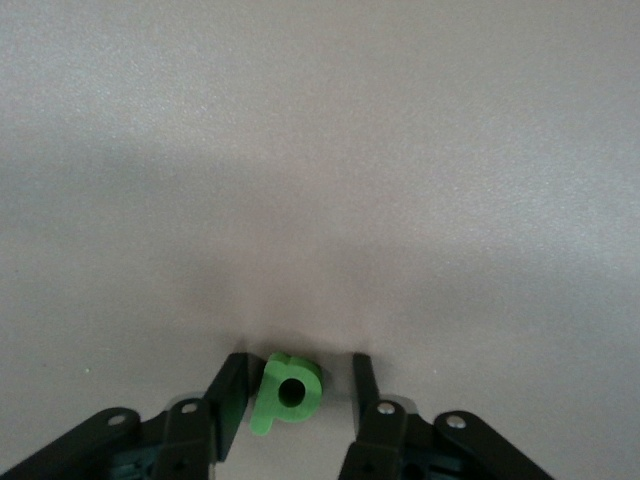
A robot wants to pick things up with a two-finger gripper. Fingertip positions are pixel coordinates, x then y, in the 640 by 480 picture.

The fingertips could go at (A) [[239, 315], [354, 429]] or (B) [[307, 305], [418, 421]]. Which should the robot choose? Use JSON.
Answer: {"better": "A", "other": "misses"}

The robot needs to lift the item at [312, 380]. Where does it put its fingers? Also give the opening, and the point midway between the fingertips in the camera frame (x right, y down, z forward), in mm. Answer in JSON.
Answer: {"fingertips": [[232, 378], [344, 410]], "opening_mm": 46, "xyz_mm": [-14, 60, 154]}

